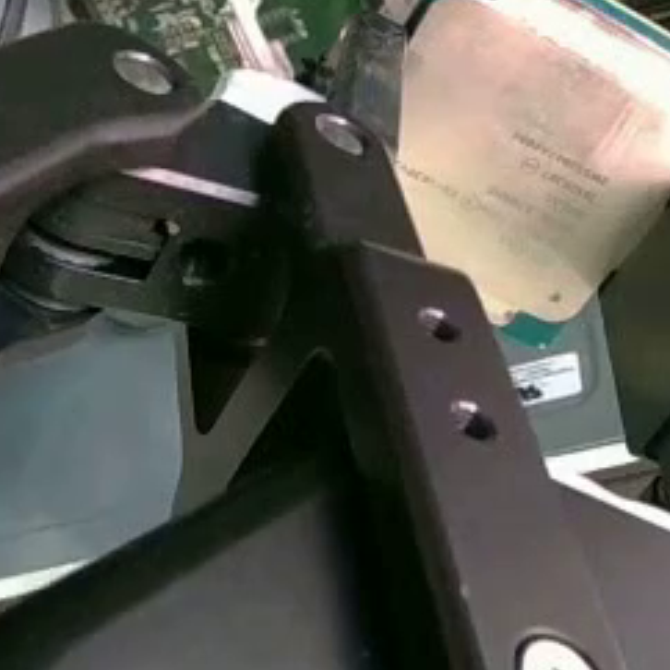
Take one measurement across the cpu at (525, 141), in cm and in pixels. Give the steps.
Actual size: about 4.1 cm
Endpoints: (400, 64), (652, 220)
Size in the image = sqrt((652 - 400)^2 + (220 - 64)^2) = 296 px
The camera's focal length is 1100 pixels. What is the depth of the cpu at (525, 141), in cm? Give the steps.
Distance = focal length * actual size / size in the image = 1100 * 4.1 / 296 = 15.2 cm
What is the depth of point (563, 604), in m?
0.067
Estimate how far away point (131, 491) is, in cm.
29.6
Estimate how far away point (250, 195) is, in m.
0.104
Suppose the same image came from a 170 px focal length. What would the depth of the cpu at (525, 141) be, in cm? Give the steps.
Distance = focal length * actual size / size in the image = 170 * 4.1 / 296 = 2.4 cm
